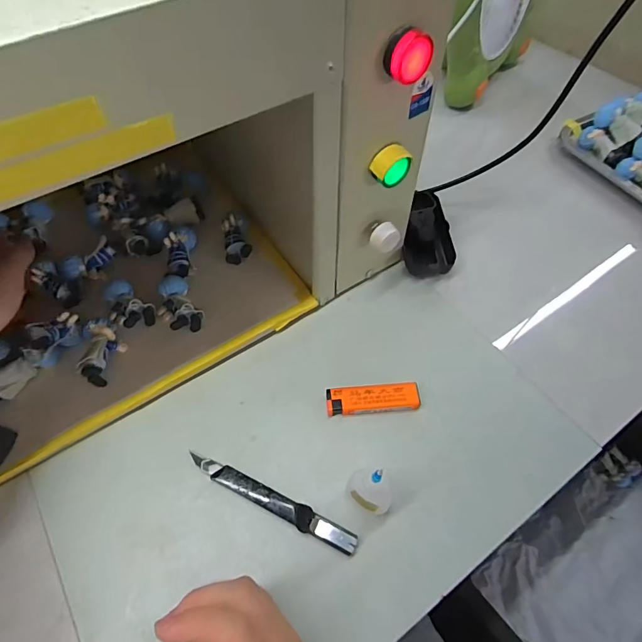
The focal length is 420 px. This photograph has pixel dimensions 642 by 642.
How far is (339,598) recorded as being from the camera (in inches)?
11.46

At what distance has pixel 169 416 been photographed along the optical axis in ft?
1.161

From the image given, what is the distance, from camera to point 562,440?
0.349 m

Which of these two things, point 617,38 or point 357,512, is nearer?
point 357,512

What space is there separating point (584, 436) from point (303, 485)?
23.8cm

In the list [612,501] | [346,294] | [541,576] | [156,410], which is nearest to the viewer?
[156,410]

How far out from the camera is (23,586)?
291 mm

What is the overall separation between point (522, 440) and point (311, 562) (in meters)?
0.200

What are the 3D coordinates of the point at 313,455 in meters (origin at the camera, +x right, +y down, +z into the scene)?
(-0.007, 0.112, 0.344)

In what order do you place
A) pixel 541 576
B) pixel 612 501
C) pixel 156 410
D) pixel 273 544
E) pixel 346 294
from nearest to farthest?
pixel 273 544 < pixel 156 410 < pixel 346 294 < pixel 541 576 < pixel 612 501

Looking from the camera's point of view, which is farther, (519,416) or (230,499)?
(519,416)

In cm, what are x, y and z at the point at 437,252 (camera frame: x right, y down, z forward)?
(12.5, -7.4, 44.5)

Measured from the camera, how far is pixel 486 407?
1.218 ft

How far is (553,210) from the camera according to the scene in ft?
1.635

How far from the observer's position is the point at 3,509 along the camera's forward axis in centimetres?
31.9

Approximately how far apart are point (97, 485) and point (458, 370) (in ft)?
1.056

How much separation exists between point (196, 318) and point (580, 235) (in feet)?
1.448

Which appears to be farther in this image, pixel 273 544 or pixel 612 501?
pixel 612 501

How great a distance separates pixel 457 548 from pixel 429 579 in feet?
0.100

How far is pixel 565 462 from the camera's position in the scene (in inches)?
13.40

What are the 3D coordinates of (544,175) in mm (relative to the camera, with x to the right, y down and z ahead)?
(271, -176, 503)

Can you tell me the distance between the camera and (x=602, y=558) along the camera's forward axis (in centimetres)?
58.6

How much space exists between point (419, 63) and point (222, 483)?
12.72 inches
